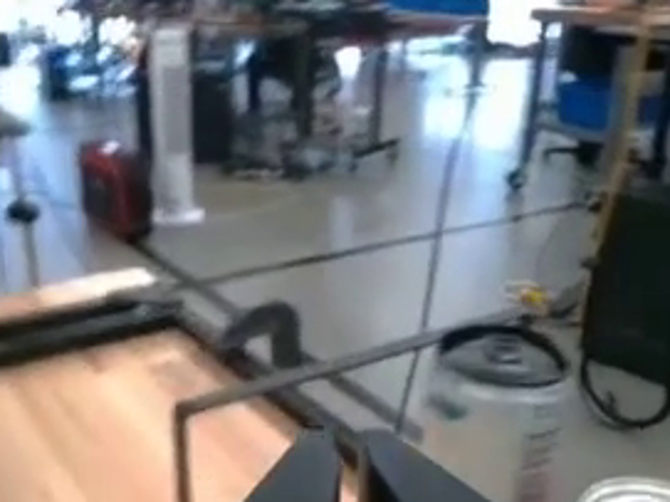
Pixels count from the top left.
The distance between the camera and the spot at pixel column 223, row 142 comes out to 16 feet.
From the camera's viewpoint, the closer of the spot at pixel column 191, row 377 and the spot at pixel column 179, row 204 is the spot at pixel column 191, row 377.
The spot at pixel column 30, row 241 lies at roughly 5 feet from the camera.
